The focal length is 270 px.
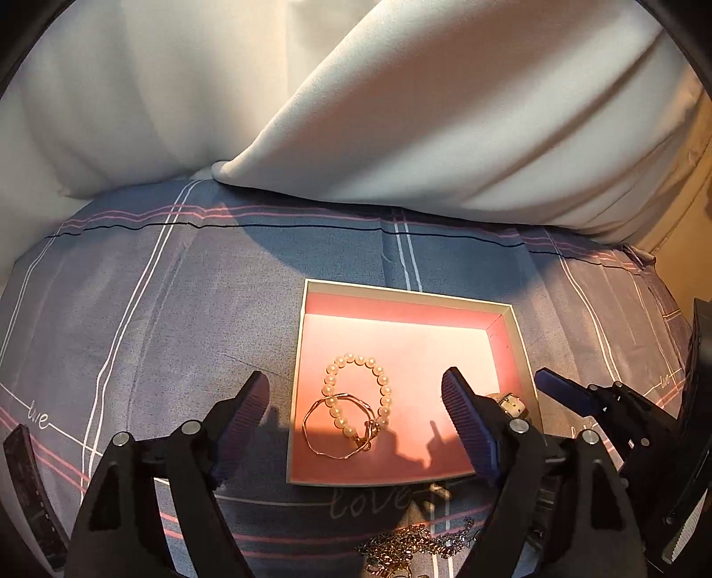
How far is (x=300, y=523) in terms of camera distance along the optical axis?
142 millimetres

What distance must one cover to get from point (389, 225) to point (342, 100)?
0.712 feet

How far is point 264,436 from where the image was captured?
0.178 m

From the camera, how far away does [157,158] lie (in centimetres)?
27.6

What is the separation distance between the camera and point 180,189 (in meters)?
0.326

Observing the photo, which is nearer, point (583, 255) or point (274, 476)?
point (274, 476)

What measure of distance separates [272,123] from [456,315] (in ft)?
0.751

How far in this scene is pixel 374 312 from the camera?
0.247m

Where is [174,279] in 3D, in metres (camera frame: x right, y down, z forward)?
(-0.197, -0.021, 0.249)

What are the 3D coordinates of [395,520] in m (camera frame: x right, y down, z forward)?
(0.030, 0.169, 0.156)

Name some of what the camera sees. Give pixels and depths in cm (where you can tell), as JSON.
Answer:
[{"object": "pink-lined open cardboard box", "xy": [307, 356]}, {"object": "blue-grey plaid bedsheet", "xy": [178, 311], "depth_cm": 22.9}]

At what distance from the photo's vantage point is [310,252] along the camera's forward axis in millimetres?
293

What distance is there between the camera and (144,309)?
22.1 cm

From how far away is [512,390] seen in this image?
21.8cm

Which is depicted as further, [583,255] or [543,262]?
[583,255]

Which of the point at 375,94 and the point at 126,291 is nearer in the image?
the point at 375,94

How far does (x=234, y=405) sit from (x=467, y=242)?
1.131ft

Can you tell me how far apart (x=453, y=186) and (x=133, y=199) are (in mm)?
460
